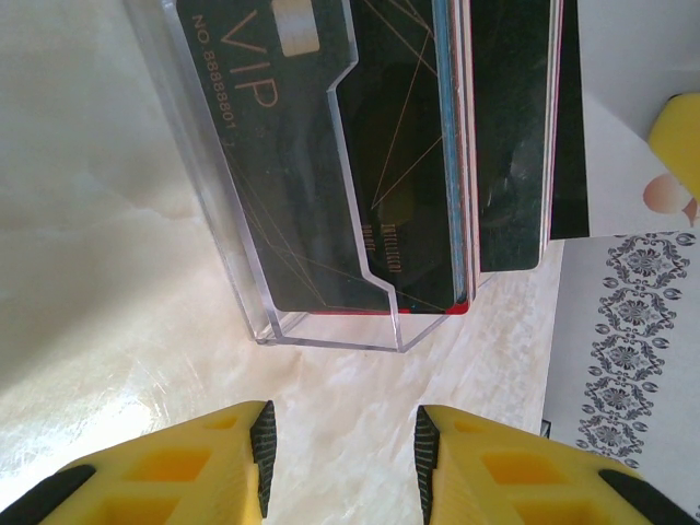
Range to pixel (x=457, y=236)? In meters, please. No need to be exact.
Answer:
0.11
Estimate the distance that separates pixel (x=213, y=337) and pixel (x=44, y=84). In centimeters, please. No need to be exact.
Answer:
8
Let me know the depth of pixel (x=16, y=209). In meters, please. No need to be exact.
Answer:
0.09
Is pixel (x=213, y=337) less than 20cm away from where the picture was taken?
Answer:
Yes.
